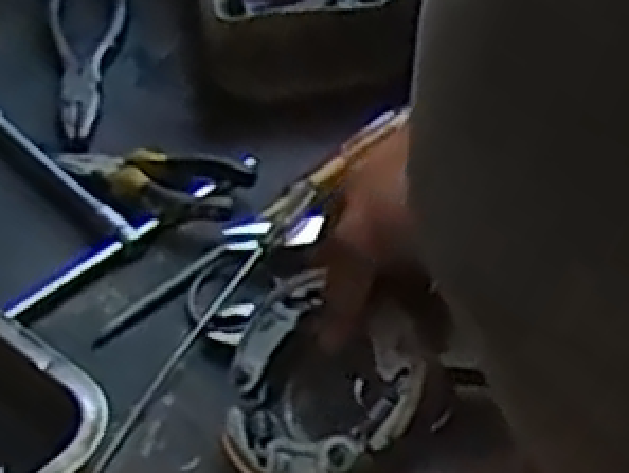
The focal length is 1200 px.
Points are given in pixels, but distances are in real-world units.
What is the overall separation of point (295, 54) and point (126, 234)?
6.39 inches

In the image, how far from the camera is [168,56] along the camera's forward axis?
0.873 metres

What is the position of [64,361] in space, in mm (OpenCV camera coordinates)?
(-135, 68, 651)

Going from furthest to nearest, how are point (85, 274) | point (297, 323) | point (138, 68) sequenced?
1. point (138, 68)
2. point (85, 274)
3. point (297, 323)

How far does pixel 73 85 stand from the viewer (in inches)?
33.25

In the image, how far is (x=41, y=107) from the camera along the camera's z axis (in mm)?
942

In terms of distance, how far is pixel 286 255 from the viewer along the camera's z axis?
73.4cm

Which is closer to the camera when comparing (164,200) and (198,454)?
(198,454)

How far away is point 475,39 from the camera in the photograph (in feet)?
0.649

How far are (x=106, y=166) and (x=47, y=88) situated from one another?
18.6cm

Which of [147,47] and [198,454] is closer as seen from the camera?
[198,454]

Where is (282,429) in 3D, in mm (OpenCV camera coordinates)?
(-17, 100, 616)

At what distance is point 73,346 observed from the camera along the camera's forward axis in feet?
2.347

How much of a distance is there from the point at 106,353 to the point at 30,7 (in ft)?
1.093

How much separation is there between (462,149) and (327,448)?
15.49 inches

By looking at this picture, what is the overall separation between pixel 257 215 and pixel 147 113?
5.57 inches

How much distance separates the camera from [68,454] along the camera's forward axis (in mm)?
605

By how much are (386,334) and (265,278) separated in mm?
154

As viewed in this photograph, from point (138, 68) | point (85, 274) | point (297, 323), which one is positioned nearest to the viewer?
point (297, 323)

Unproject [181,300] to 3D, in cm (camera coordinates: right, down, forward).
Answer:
(-8.0, 3.9, 72.4)

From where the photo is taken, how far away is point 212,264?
0.738 metres

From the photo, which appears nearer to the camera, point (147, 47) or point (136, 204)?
point (136, 204)

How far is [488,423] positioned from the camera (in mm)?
594
